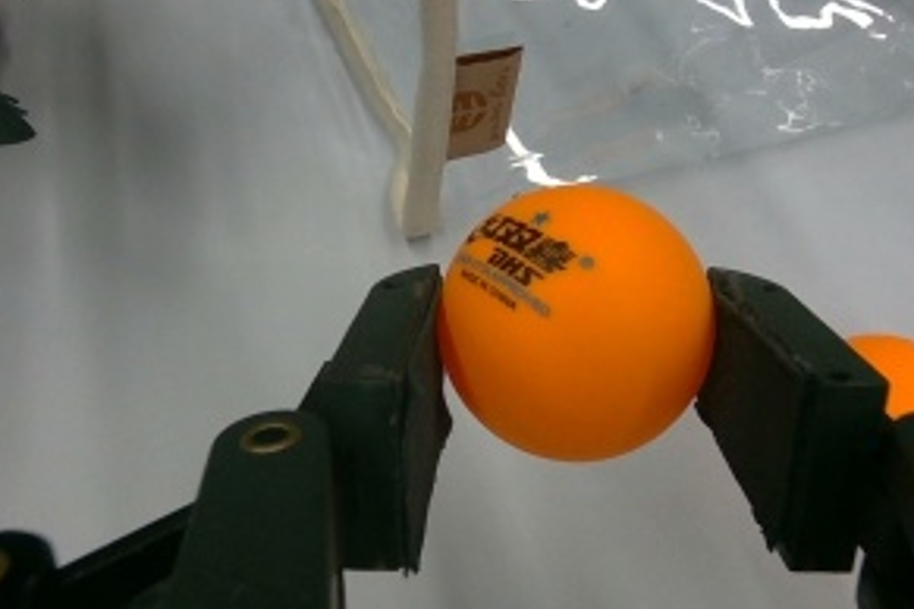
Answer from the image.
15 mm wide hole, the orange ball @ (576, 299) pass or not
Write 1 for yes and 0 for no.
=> 0
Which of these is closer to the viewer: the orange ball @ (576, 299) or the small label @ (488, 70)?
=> The orange ball.
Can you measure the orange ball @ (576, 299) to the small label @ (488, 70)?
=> About 97 mm.
